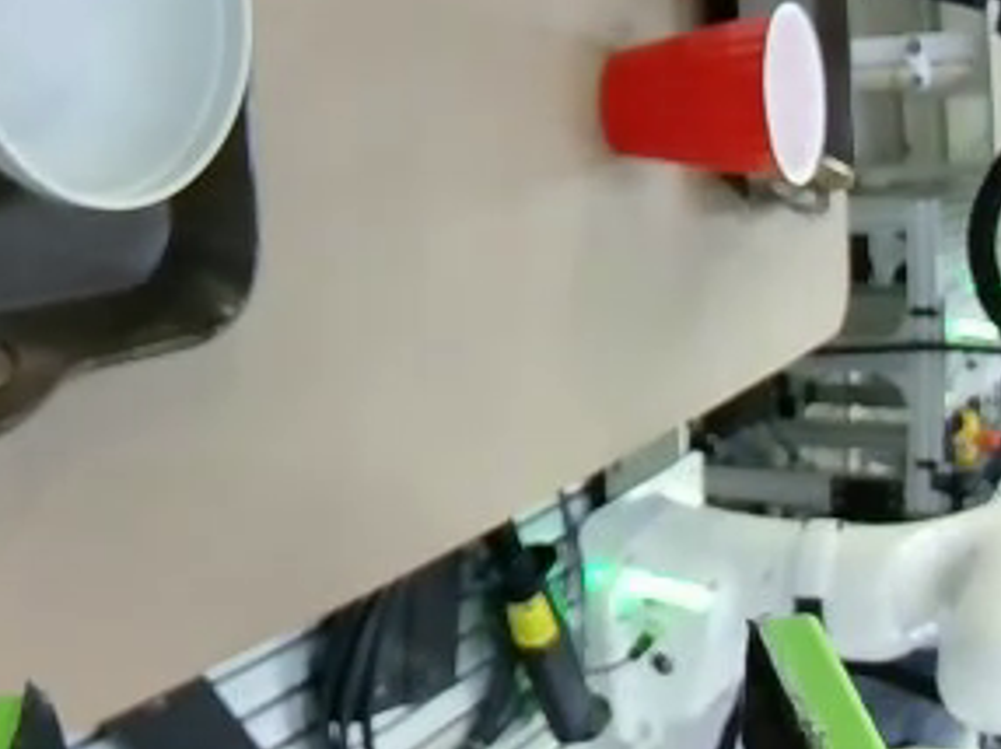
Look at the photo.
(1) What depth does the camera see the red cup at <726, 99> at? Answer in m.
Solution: 0.629
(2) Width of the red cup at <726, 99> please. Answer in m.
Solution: 0.076
